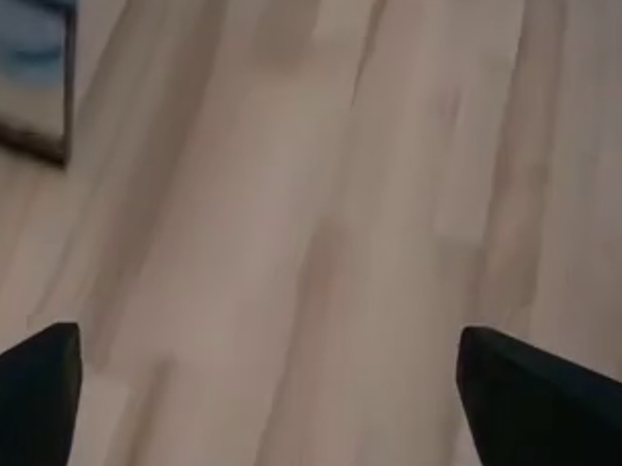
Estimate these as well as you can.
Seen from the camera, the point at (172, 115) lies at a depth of 18.9 inches.
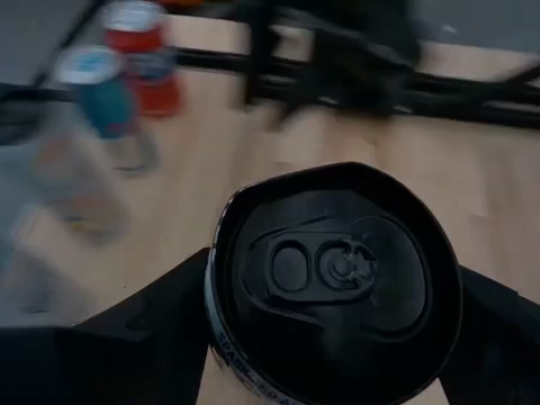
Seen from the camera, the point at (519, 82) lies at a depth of 18.2 inches.
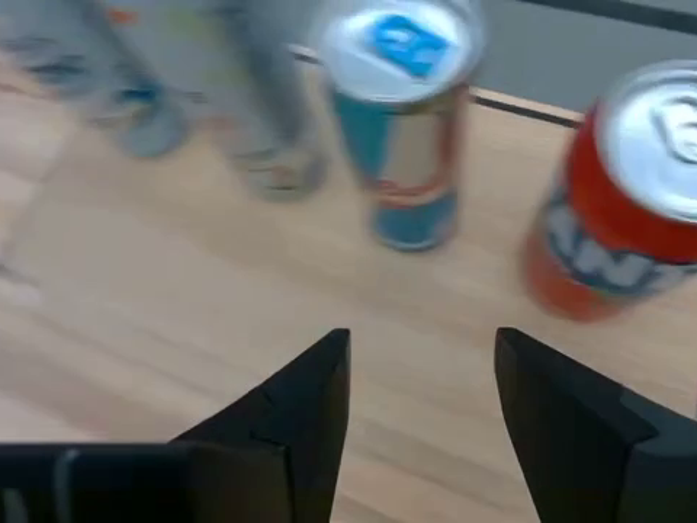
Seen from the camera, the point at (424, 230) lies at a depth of 9.1 inches.
